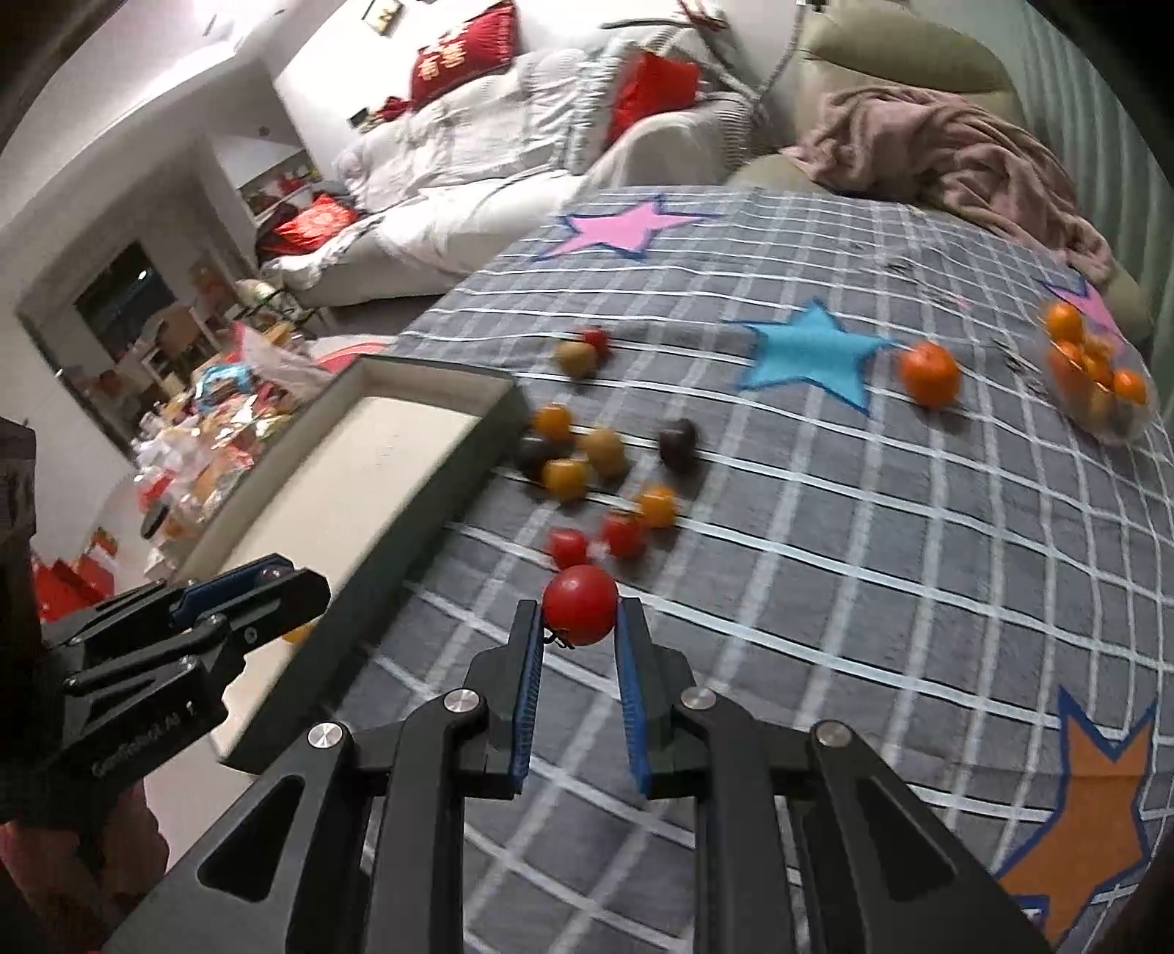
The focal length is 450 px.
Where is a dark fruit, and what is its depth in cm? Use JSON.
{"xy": [679, 435], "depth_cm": 21.9}
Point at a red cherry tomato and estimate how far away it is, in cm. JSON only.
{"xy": [580, 601], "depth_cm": 11.5}
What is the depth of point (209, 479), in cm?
57.6
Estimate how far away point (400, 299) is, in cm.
194.1
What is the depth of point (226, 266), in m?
3.264
